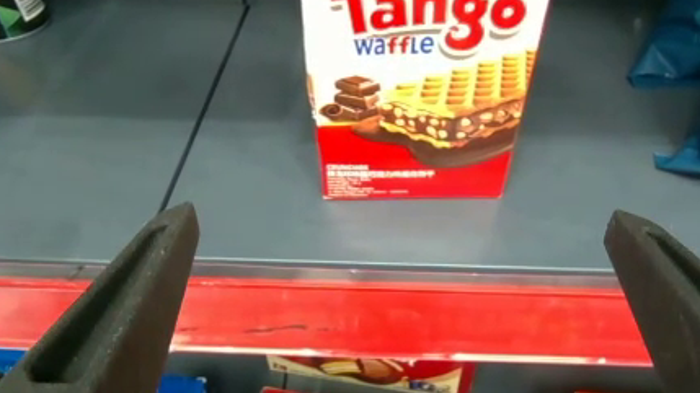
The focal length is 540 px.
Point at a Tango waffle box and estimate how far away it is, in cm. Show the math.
Location: (425, 69)
Opposite edges: (307, 73), (531, 73)
Size in pixels = 531 - 307 = 224 px
Real size ≈ 9.8 cm
Distance = focal length · real size / size in pixels = 540 · 9.8 / 224 = 23.6 cm
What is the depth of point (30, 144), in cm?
31.9
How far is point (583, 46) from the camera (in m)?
0.395
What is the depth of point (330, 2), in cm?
21.2
